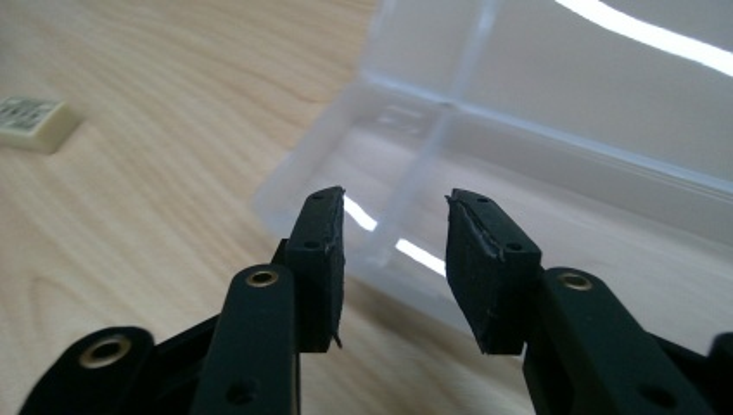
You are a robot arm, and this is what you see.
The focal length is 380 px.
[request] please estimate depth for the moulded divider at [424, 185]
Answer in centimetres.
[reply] 14.9 cm
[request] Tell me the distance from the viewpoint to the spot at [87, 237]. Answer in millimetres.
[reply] 146 mm
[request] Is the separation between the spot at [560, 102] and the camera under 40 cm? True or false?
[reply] true
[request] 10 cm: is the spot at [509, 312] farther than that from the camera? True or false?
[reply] false
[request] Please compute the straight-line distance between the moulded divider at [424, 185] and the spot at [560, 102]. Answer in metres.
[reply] 0.077 m
